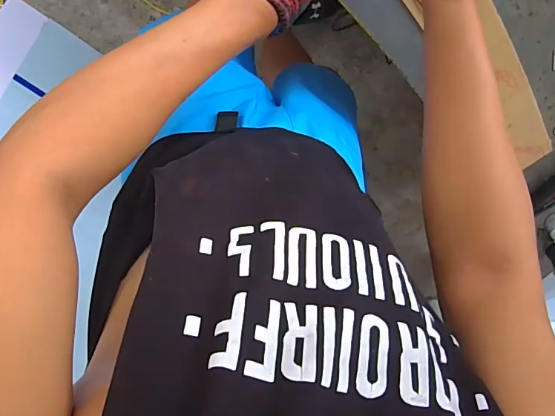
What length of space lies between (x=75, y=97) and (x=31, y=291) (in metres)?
0.14

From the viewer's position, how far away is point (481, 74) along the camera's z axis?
0.32 meters

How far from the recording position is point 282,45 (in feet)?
3.61

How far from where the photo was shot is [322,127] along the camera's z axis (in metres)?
0.59

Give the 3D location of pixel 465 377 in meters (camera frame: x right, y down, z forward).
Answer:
(0.125, 0.110, 0.264)

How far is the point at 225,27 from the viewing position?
0.34 metres

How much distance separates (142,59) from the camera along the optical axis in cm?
31.3

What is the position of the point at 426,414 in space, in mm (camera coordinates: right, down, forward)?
(78, 104, 206)

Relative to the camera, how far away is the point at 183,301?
0.786 feet

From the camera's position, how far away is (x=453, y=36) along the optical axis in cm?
31.3

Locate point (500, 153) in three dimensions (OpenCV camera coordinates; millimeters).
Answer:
(182, -41, 335)

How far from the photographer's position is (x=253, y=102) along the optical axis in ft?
1.89

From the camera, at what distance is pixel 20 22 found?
3.571 ft
